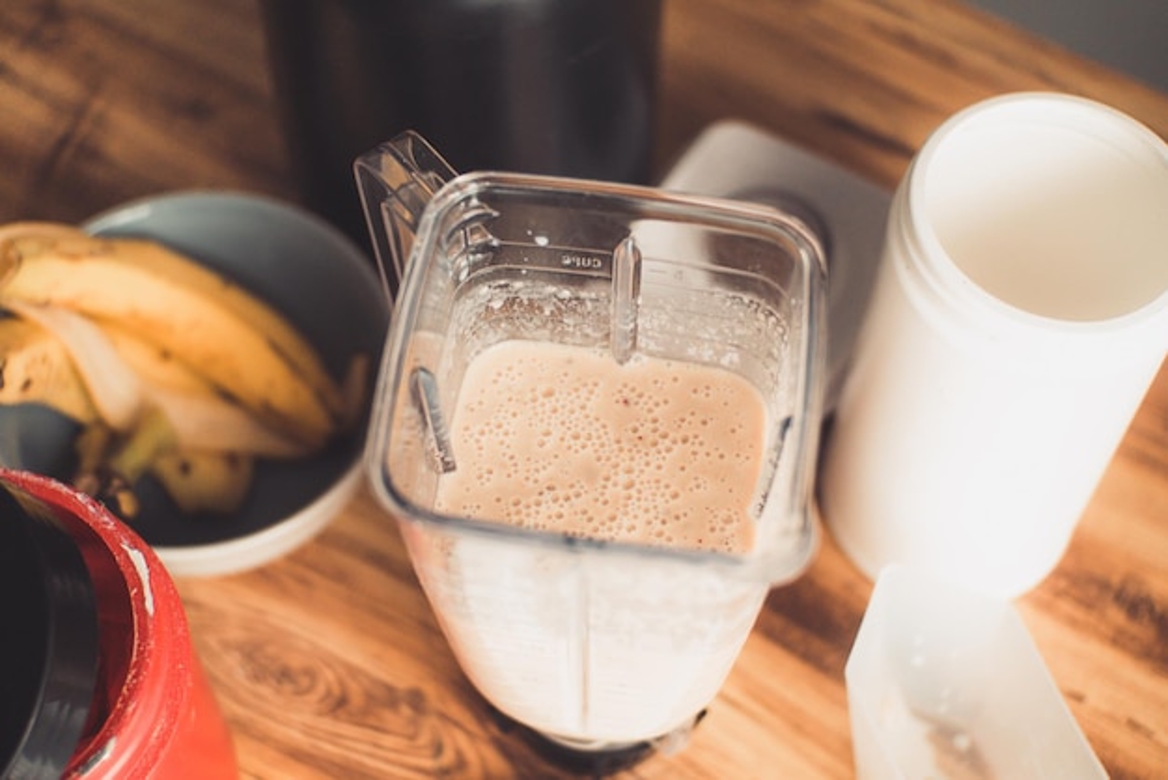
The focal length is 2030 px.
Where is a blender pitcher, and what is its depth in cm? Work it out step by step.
Position in the image: (612, 314)
Edge pixels: (545, 180), (646, 739)
Span in the image = sqrt((646 - 545)^2 + (739 - 180)^2) = 568 px
True span ≈ 21.0 cm
Distance = focal length * true span / span in the image = 2030 * 21.0 / 568 = 75.1 cm
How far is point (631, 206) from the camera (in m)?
0.755
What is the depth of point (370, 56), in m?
0.833
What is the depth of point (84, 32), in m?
1.066
